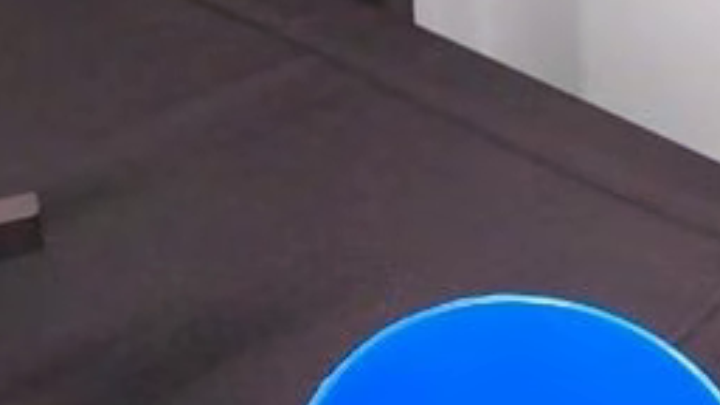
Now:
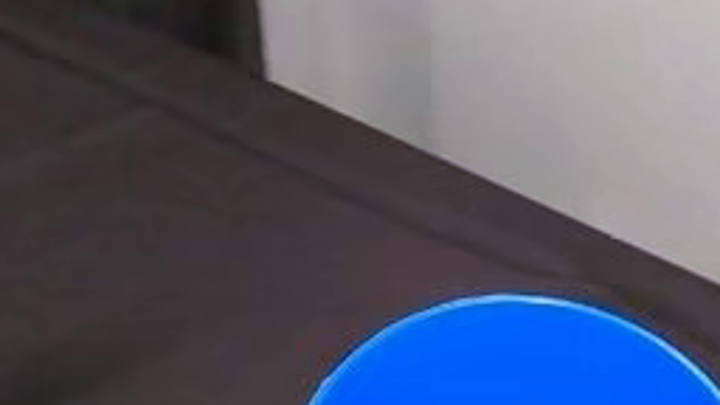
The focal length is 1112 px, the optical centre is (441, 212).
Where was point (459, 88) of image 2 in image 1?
[609, 43]
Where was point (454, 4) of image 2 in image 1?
out of view
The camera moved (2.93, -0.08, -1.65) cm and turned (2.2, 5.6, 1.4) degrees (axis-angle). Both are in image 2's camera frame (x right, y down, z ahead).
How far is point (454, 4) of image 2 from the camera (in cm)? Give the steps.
Same point in image 1: out of view, so can't triangulate
Depth by eye ≈ 87.4 cm
